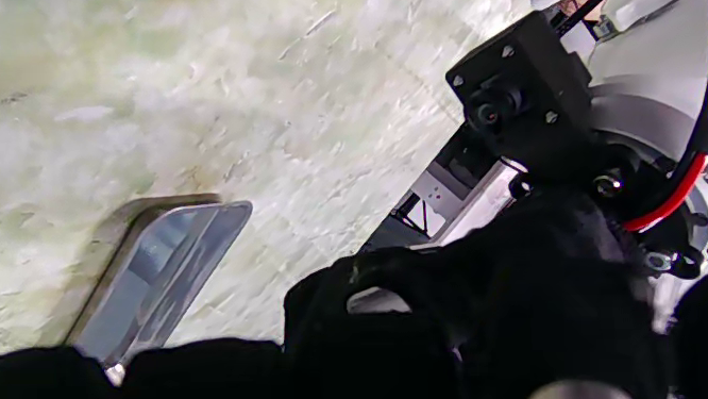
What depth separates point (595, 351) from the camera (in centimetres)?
8.0

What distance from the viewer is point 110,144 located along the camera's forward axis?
0.311 meters

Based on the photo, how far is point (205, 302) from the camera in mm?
570

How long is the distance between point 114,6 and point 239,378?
0.729ft

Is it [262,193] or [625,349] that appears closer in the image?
[625,349]

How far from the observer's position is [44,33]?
0.785ft

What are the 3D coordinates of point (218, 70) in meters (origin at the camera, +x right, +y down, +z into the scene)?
(-0.078, -0.072, 0.343)

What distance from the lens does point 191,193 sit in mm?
411

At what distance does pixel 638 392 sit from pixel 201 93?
309 millimetres

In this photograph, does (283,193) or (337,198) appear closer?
(283,193)

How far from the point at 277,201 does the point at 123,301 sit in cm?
18.2

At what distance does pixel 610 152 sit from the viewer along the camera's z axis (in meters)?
0.251

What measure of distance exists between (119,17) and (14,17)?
0.047 metres

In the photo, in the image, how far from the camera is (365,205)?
2.556ft

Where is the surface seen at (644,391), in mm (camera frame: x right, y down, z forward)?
(41, 27, 79)

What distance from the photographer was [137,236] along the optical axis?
369 millimetres

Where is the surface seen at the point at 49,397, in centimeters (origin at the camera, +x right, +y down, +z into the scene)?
(-4.2, 2.7, 7.7)

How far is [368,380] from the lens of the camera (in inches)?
3.36

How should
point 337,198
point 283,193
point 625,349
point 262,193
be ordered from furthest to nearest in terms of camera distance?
point 337,198, point 283,193, point 262,193, point 625,349

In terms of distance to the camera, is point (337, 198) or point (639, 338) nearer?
point (639, 338)

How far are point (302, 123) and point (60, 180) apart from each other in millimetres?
207

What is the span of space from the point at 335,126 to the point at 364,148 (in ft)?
0.323

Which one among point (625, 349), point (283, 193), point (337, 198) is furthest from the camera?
point (337, 198)
